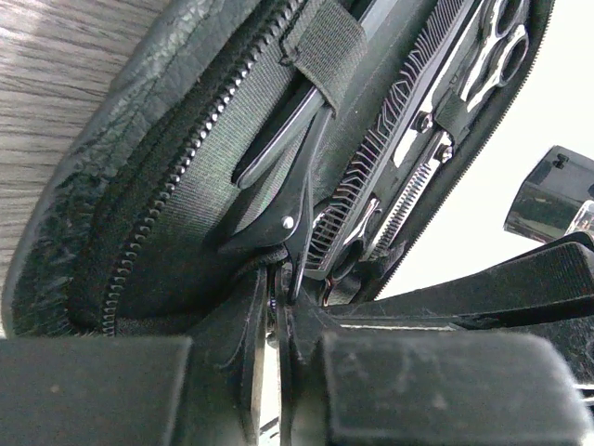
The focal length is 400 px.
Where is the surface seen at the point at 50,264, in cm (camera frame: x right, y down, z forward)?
(-5.7, 1.0, 8.8)

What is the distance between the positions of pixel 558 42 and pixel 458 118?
199 mm

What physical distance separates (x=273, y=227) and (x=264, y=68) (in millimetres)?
53

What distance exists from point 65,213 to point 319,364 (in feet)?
0.24

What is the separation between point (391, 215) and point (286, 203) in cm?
8.0

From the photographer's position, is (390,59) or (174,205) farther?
(390,59)

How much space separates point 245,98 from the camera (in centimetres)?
10.1

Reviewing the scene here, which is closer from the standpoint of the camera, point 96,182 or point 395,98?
point 96,182

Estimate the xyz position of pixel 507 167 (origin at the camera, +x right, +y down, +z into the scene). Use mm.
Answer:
(206, -54, 403)

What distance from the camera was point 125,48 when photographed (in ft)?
0.26

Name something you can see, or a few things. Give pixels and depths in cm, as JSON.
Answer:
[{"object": "elastic strap", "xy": [328, 47], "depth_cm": 11.1}, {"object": "black clip", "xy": [287, 222], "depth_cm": 13.8}]

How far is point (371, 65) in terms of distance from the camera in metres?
0.14

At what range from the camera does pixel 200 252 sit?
120 mm

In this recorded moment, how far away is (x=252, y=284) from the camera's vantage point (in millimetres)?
119

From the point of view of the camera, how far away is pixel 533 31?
0.20 metres

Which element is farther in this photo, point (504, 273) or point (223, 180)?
point (504, 273)

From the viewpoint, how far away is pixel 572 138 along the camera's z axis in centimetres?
61.2

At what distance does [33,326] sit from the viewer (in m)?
0.09
